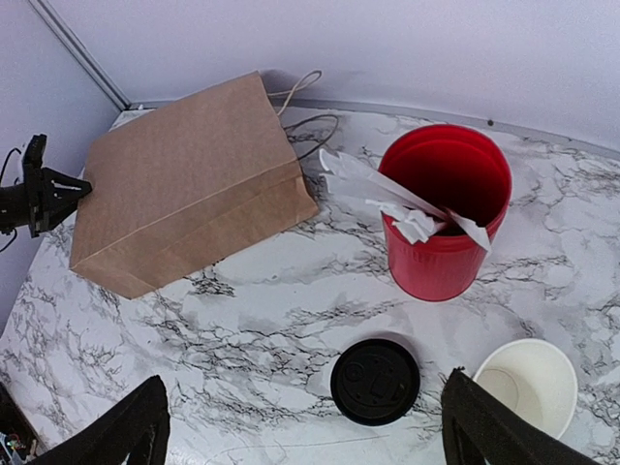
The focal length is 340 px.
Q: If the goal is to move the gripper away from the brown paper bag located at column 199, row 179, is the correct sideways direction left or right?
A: right
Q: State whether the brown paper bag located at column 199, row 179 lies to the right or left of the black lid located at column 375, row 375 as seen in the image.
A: left
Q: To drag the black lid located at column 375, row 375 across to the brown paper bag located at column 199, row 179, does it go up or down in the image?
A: up
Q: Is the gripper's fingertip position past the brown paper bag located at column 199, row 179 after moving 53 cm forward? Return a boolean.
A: true
